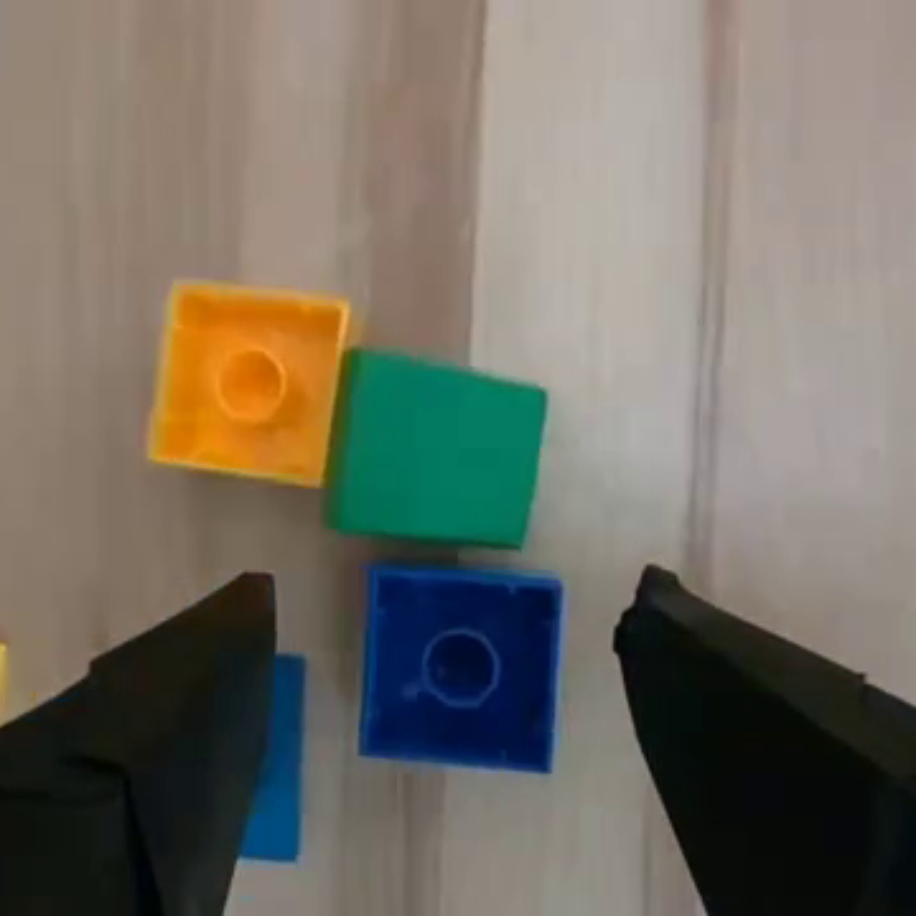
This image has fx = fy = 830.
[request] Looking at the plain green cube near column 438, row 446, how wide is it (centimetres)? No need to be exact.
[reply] 4 centimetres
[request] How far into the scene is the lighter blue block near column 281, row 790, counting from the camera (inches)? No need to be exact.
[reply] 6 inches
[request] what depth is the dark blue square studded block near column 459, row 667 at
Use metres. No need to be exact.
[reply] 0.14 metres
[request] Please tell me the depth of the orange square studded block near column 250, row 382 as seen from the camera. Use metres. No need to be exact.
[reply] 0.14 metres
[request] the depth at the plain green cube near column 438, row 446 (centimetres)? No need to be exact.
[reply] 13 centimetres
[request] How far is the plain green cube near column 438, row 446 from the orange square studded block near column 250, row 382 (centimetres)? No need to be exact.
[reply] 3 centimetres
